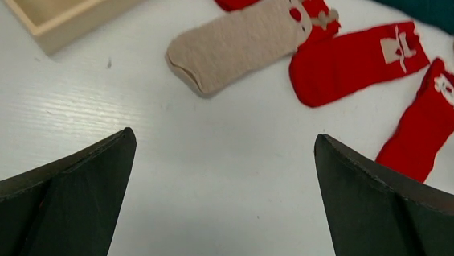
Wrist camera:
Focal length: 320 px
Using screen coordinates where y increases downward, is the dy needed to move a cursor from the red sock seen at <431, 119> to the beige sock seen at <210, 55> positive or negative? Answer: negative
The arm sets a ruler down so it separates the red sock seen at <431, 119> from the beige sock seen at <210, 55>. Which side of the ruler is the beige sock seen at <210, 55> on in the image, left or right? Answer: left
Should someone who says the red sock seen at <431, 119> appears right of the gripper in the wrist camera view be corrected? Answer: no
Ranking the objects by how close they appear to the image's bottom edge, closest first, does the red sock seen at <431, 119> rank above the beige sock seen at <210, 55>? Answer: yes
